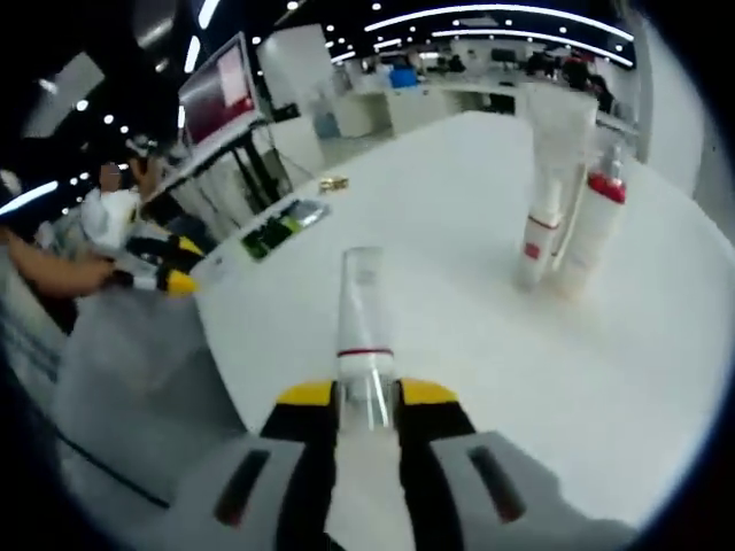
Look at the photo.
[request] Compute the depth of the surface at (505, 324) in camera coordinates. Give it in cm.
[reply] Around 19 centimeters
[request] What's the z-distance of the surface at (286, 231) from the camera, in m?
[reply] Around 0.37 meters
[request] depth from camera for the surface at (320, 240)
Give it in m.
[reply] Around 0.34 meters
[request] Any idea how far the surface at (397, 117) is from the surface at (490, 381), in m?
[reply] Around 3.05 meters
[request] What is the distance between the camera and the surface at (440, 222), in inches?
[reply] Around 12 inches
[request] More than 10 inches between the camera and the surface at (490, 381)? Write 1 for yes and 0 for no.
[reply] 0
